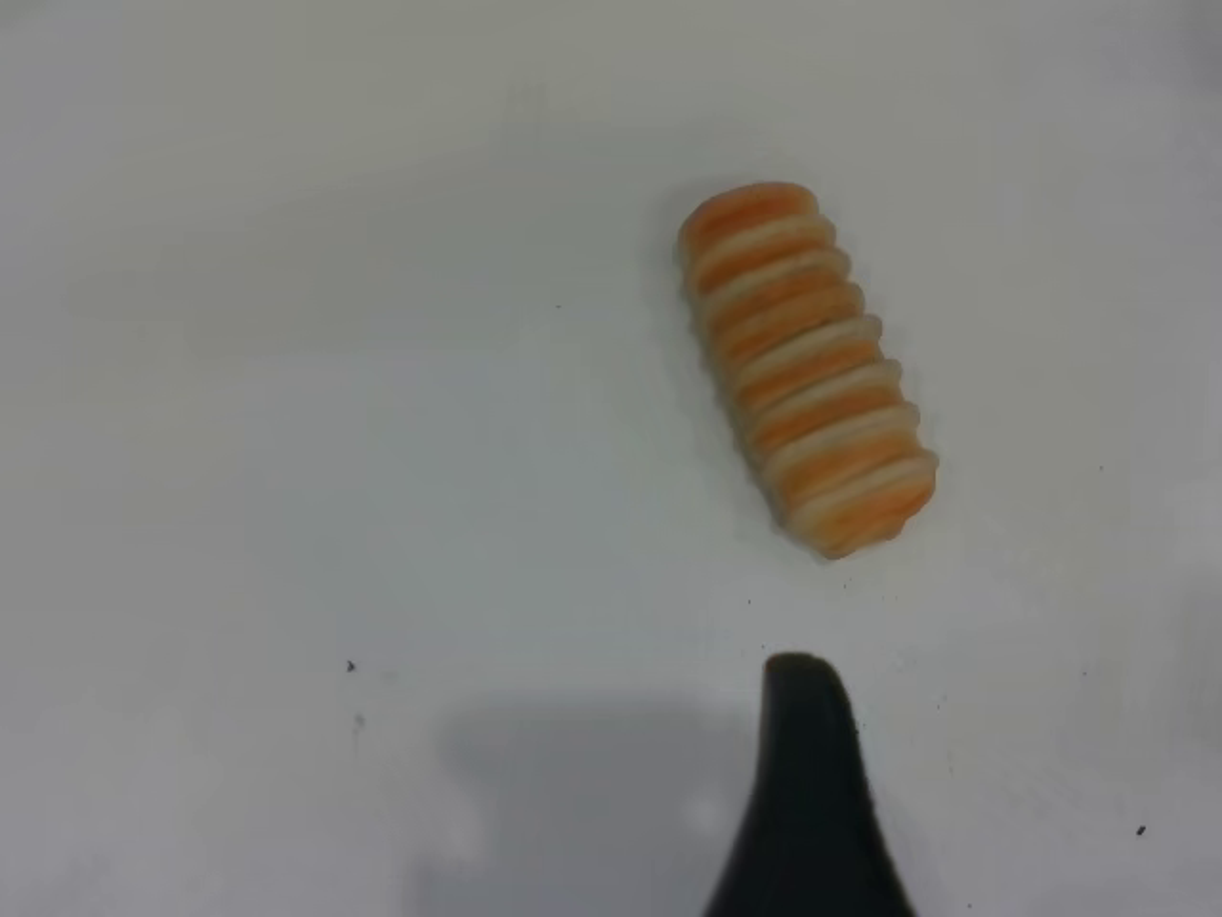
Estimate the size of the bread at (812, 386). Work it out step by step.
Actual span ~ 14.6 cm
Opposite edges: (731, 192), (877, 541)
Span in pixels = sqrt((877 - 731)**2 + (541 - 192)**2) = 378 px
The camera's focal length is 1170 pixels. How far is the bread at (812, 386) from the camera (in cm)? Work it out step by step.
Depth = focal length * actual span / span in pixels = 1170 * 14.6 / 378 = 45.2 cm
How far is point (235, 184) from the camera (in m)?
0.50
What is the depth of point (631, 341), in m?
0.48
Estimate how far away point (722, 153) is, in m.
0.50
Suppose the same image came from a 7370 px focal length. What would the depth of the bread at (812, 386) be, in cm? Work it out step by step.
Depth = focal length * actual span / span in pixels = 7370 * 14.6 / 378 = 284.7 cm
